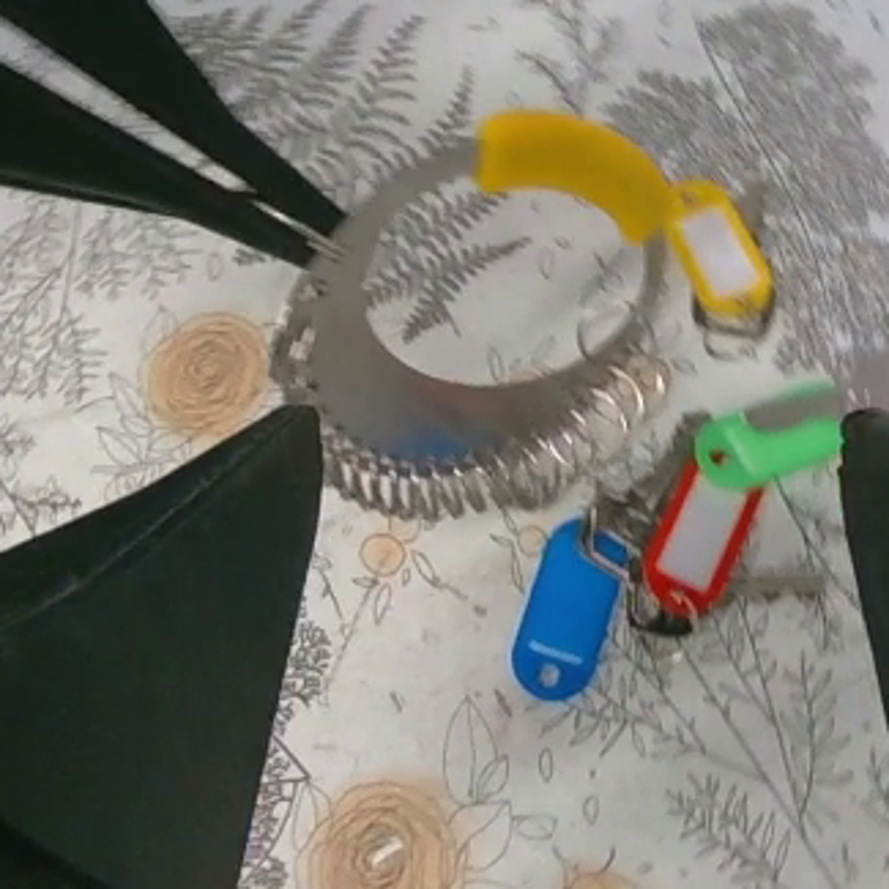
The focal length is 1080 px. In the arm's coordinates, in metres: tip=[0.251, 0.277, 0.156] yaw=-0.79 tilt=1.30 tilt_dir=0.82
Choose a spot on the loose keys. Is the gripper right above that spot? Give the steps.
Loose keys: pixel (701, 532)
Where the gripper would land: (647, 601)
Offset right in the picture ≈ 0.015 m
Offset up in the picture ≈ 0.018 m
Picture right, in the arm's axes = (cos(yaw), sin(yaw)) = (cos(-0.79), sin(-0.79)) = (0.704, -0.710)
Picture up, in the arm's axes = (-sin(yaw), cos(yaw)) = (0.710, 0.704)
Move = offset right * picture right + offset up * picture up = 0.015 * (0.704, -0.710) + 0.018 * (0.710, 0.704) = (0.023, 0.002) m
Target = tip + move = (0.251, 0.277) + (0.023, 0.002) = (0.274, 0.279) m
Distance to move = sqrt(0.023^2 + 0.002^2) = 0.023 m
Lined up (within 0.02 m)? 0.023 >= 0.02, so no
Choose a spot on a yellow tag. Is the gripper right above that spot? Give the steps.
Yellow tag: pixel (723, 253)
Where the gripper would land: (647, 601)
Offset right in the picture ≈ 0.024 m
Offset up in the picture ≈ 0.098 m
Picture right, in the arm's axes = (cos(yaw), sin(yaw)) = (cos(-0.79), sin(-0.79)) = (0.704, -0.710)
Picture up, in the arm's axes = (-sin(yaw), cos(yaw)) = (0.710, 0.704)
Move = offset right * picture right + offset up * picture up = 0.024 * (0.704, -0.710) + 0.098 * (0.710, 0.704) = (0.086, 0.052) m
Target = tip + move = (0.251, 0.277) + (0.086, 0.052) = (0.337, 0.329) m
Distance to move = sqrt(0.086^2 + 0.052^2) = 0.100 m
Lined up (within 0.02 m)? 0.100 >= 0.02, so no
